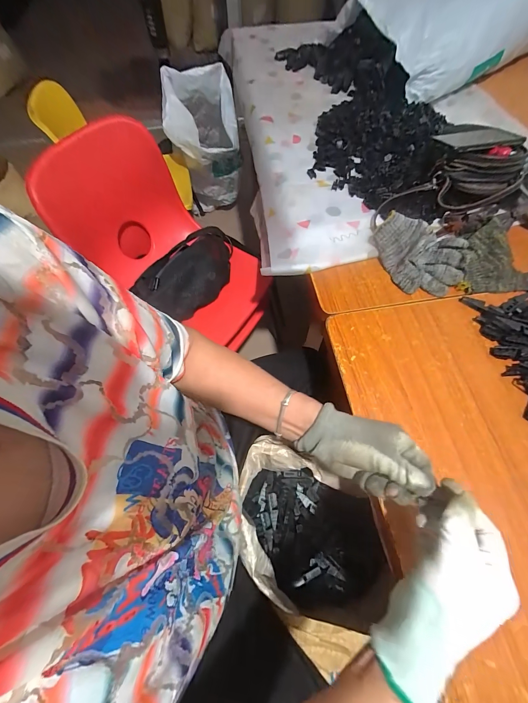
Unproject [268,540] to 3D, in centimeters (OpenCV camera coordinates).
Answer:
(0.9, 37.1, 56.3)

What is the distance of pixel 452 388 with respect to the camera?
0.429m

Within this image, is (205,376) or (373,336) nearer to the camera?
(205,376)

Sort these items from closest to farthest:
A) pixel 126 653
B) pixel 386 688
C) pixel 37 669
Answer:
1. pixel 37 669
2. pixel 126 653
3. pixel 386 688

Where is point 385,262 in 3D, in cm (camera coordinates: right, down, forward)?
(22.0, -16.1, 51.7)

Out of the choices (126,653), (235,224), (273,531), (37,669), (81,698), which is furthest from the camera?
(235,224)

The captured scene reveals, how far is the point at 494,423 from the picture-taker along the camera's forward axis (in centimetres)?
40.9

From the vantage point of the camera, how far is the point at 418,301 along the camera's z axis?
49.2 centimetres

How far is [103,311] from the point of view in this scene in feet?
0.762

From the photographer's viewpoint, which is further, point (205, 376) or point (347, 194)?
point (347, 194)

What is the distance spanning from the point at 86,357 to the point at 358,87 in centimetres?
97.9

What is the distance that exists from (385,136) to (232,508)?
2.717 ft

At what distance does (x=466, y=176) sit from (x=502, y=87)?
68.2 cm

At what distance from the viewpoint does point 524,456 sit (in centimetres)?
38.9

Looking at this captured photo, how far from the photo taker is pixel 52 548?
168 millimetres

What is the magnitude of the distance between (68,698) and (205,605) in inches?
5.59

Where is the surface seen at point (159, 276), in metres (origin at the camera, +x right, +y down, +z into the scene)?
(-0.250, -0.180, 0.684)

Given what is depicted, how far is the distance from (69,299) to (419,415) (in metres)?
0.438

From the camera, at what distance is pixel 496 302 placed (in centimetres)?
48.8

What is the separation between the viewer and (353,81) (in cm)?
78.4

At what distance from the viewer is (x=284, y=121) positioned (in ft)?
2.388

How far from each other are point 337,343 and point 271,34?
1040mm

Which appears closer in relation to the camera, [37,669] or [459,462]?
[37,669]
